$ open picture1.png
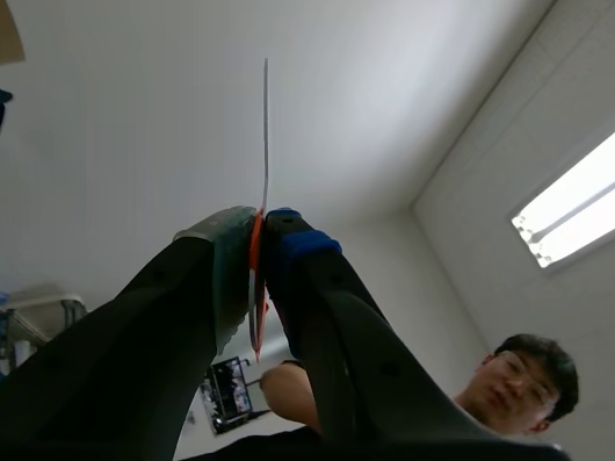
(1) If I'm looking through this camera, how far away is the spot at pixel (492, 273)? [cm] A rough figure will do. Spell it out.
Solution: two hundred twenty-seven centimetres
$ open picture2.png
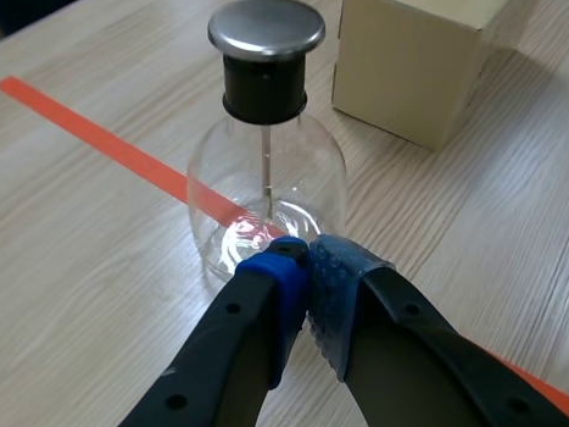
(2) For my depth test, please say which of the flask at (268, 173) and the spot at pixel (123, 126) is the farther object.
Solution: the spot at pixel (123, 126)
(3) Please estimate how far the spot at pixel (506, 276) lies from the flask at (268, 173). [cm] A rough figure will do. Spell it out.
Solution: seventeen centimetres
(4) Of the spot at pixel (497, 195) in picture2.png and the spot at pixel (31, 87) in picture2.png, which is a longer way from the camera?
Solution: the spot at pixel (31, 87) in picture2.png
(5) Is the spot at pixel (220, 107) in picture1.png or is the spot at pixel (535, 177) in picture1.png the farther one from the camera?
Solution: the spot at pixel (535, 177) in picture1.png
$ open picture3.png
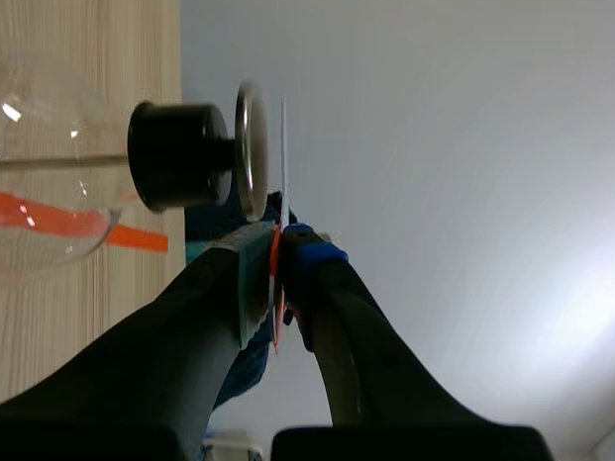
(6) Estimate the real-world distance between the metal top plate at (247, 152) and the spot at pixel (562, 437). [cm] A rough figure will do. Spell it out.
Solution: two hundred fifty-nine centimetres
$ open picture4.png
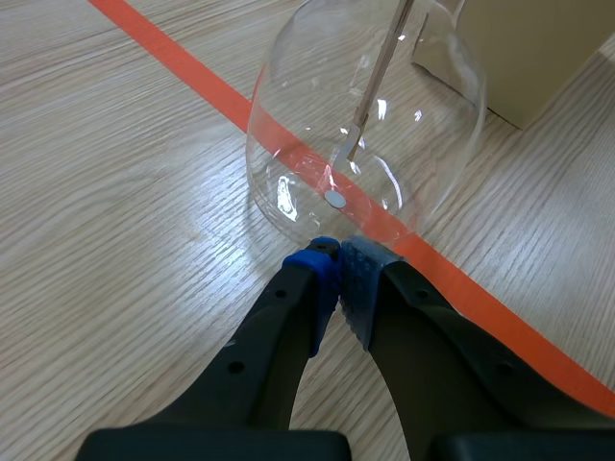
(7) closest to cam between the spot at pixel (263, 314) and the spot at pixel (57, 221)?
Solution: the spot at pixel (263, 314)
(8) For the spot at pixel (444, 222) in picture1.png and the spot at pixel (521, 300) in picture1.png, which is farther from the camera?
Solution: the spot at pixel (444, 222) in picture1.png
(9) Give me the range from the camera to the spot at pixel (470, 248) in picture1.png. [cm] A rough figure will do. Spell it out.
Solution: two hundred thirty-seven centimetres
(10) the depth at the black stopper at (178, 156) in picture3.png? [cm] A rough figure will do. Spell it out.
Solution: twelve centimetres
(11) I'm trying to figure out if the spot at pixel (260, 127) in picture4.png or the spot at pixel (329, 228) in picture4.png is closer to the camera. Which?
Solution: the spot at pixel (329, 228) in picture4.png
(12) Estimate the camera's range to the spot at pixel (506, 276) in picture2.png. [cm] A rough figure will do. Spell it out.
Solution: thirty centimetres
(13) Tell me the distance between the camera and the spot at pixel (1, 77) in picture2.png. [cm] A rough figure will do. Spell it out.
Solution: forty-five centimetres
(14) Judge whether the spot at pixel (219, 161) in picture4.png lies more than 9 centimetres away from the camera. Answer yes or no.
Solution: yes
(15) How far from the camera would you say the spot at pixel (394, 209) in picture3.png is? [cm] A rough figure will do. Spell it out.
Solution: one hundred twelve centimetres
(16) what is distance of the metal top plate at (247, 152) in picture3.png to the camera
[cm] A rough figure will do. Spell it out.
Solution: twelve centimetres
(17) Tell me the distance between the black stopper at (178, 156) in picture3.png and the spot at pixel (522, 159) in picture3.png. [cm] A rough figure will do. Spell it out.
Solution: one hundred eleven centimetres
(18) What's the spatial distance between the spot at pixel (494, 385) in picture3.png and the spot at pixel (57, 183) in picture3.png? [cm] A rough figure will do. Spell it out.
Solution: one hundred eighty-eight centimetres
